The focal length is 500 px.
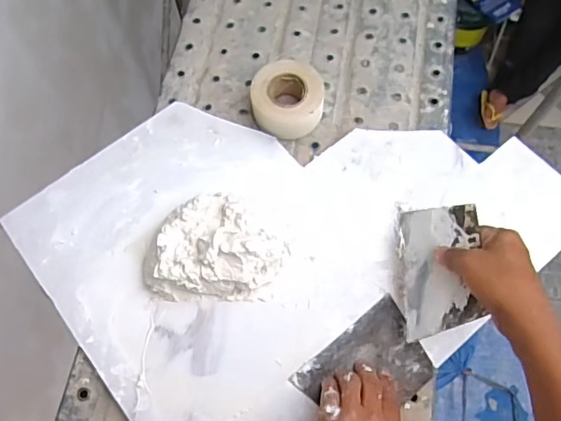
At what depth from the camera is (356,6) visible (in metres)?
0.847

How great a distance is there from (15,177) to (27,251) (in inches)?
35.28

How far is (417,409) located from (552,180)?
14.11 inches

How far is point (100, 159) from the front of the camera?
711 mm

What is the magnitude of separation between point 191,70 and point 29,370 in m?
1.298

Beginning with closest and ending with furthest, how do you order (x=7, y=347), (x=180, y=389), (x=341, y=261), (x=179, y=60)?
(x=180, y=389) < (x=341, y=261) < (x=179, y=60) < (x=7, y=347)

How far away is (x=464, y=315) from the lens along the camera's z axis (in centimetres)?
52.4

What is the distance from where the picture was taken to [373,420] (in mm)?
488

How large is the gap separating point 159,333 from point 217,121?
31.4cm

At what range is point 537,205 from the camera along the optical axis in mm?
673

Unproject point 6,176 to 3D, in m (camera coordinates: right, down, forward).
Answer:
(-0.773, -0.095, 1.395)

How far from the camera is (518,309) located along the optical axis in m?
0.439

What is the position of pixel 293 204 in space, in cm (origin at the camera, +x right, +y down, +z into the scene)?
(1.7, -0.8, 67.4)

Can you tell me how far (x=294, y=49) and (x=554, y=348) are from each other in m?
0.579

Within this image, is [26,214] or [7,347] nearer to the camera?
[26,214]

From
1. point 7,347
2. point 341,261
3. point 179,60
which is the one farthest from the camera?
point 7,347

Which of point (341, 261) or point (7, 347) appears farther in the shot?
point (7, 347)

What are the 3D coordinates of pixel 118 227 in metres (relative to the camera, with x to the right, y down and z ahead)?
(-0.217, 0.023, 0.666)

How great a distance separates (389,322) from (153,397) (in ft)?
0.964

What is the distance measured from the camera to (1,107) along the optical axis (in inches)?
53.39

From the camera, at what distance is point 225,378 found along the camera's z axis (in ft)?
1.925

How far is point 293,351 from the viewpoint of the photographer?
1.963ft

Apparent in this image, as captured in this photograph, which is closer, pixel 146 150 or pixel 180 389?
pixel 180 389
